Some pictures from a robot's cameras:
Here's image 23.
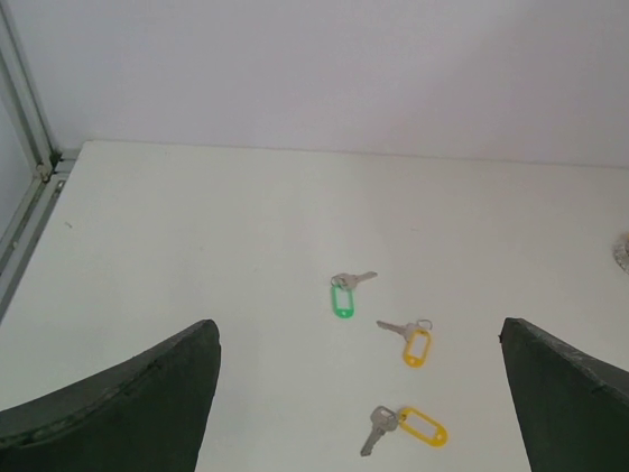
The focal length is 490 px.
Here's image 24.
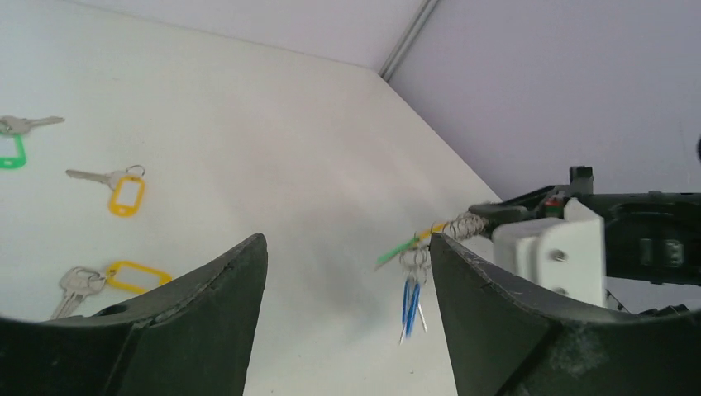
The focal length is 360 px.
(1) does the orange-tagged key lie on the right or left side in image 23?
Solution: Right
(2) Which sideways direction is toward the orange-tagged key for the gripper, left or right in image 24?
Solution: Left
